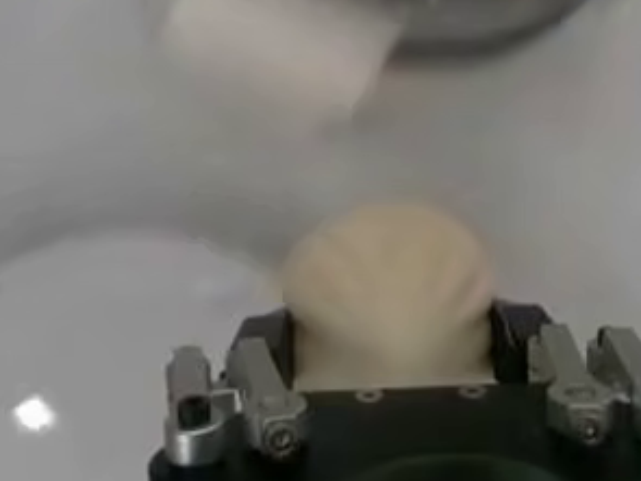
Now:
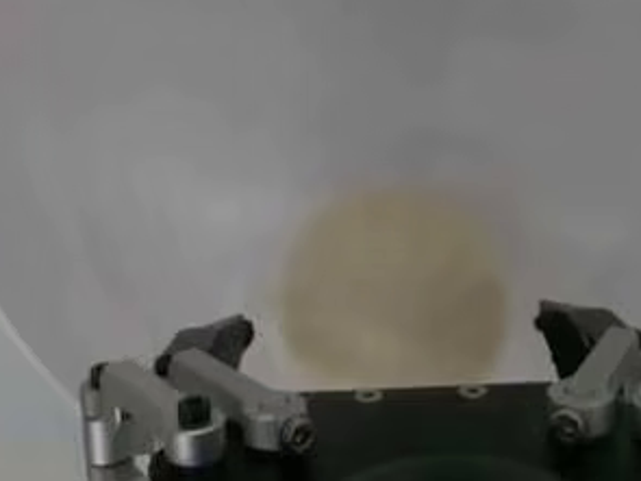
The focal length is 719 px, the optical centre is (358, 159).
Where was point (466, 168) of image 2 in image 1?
out of view
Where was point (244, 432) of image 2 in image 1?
on the gripper
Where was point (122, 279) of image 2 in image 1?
out of view
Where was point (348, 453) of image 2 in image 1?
on the gripper
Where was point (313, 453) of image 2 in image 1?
on the gripper
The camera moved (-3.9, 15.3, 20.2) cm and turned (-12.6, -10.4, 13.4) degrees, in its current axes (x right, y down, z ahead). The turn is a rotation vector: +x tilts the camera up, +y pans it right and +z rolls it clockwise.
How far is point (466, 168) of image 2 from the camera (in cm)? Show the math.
Same point in image 1: out of view, so can't triangulate
Estimated depth ~ 26.5 cm
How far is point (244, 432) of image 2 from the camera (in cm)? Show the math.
Same point in image 1: it moves with the camera, so can't triangulate
Estimated depth ~ 14.9 cm
